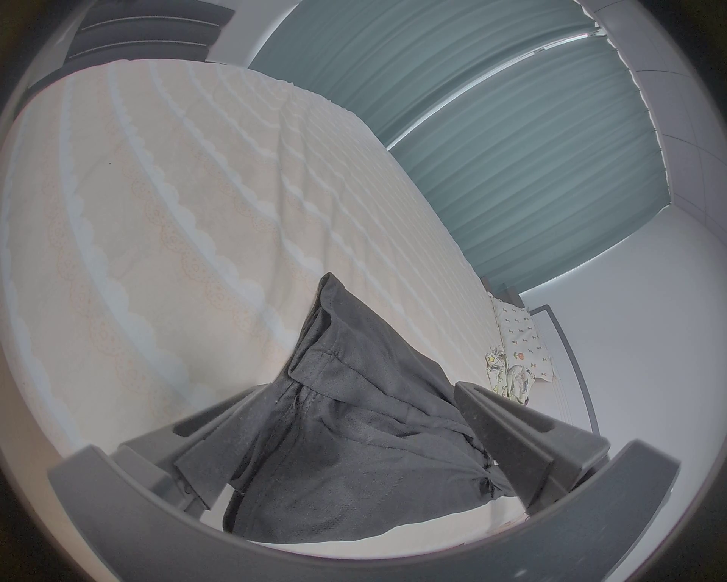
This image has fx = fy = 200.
> What distance separates the point at (194, 278) from the camera?
(1) 11.4 in (2) 2.8 in (3) 4.5 in (4) 7.1 in
(3) 4.5 in
> Please determine whether the point at (458, 209) is closer to the camera than the point at (353, 369).
(1) Yes (2) No
(2) No
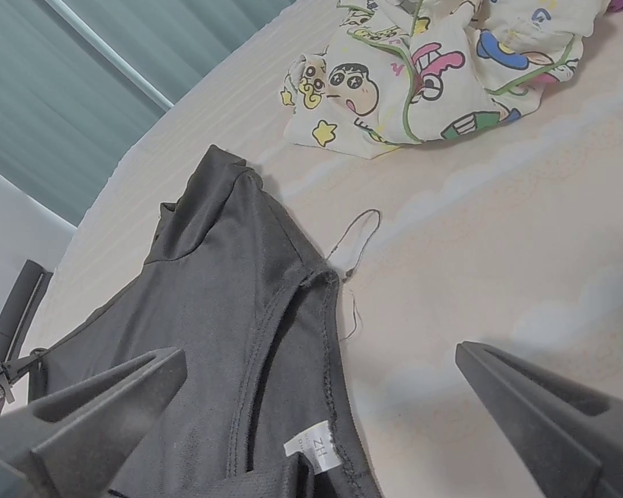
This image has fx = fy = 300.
> What distance separates the point at (151, 43) from the camera?
(1) 45.3 in (2) 24.4 in (3) 84.0 in (4) 155.8 in
(1) 45.3 in
> Please determine whether the point at (306, 385) is closer to the camera than the point at (293, 220).
(1) No (2) Yes
(2) Yes
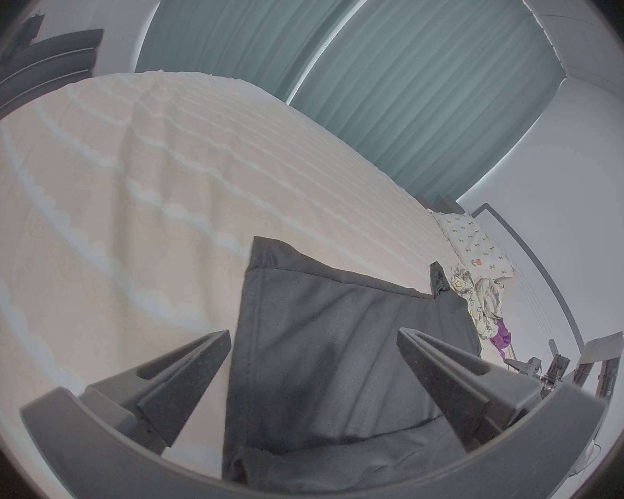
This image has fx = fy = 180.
> What distance separates the point at (246, 343) from the camera?
(1) 2.3 in (2) 4.3 in
(2) 4.3 in
> Please determine whether the point at (245, 290) is closer to the camera than the point at (251, 255).
(1) Yes (2) No
(1) Yes
